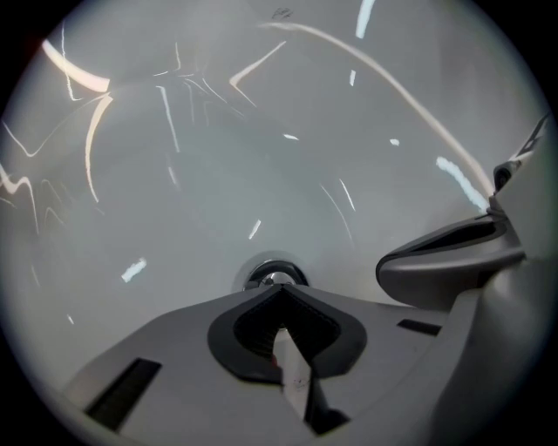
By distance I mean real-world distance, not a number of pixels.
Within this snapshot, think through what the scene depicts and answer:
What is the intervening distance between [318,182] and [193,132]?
18.5 cm

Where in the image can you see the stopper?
[275, 276]

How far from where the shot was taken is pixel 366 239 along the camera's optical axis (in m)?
0.154

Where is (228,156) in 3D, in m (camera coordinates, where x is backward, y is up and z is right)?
(-0.147, 0.081, -0.063)

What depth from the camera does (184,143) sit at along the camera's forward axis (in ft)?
0.438

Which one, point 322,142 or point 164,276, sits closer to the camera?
point 164,276

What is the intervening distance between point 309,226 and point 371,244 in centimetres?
9.0

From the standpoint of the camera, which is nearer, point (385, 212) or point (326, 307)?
point (326, 307)

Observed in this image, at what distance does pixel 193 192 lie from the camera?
0.403 ft

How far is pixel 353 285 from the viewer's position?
0.143m

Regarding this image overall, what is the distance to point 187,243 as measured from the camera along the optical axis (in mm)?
117

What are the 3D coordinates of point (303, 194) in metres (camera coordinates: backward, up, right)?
(-0.157, 0.033, 0.029)

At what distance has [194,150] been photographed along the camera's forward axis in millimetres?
136

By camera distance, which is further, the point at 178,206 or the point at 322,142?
the point at 322,142

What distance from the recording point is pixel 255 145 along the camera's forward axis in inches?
6.27

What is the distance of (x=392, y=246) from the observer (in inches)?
5.64

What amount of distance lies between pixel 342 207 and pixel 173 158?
218mm

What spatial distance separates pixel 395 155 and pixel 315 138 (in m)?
0.121
